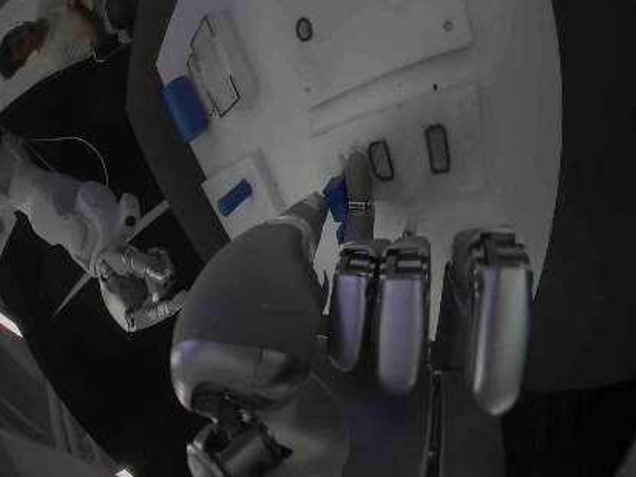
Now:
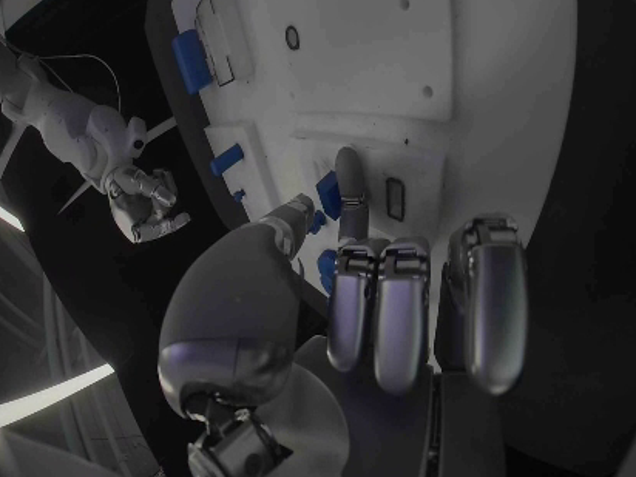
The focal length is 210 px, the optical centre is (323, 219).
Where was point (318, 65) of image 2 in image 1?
[336, 44]
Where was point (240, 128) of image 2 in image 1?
[245, 160]
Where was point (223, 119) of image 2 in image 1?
[222, 164]
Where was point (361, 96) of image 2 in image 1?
[386, 55]
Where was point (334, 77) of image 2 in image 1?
[354, 49]
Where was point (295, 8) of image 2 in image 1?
[305, 0]
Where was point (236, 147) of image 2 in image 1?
[243, 183]
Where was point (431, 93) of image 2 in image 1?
[451, 25]
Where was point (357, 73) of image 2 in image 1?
[378, 34]
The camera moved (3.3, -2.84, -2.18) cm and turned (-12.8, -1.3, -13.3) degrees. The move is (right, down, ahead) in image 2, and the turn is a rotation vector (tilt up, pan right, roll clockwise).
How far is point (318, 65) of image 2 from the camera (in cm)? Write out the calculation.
Match in image 1: (336, 44)
Lens distortion: too large to triangulate
Depth ≈ 10.6 cm
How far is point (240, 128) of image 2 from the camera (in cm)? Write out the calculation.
Match in image 1: (245, 160)
Lens distortion: too large to triangulate
Depth ≈ 20.5 cm
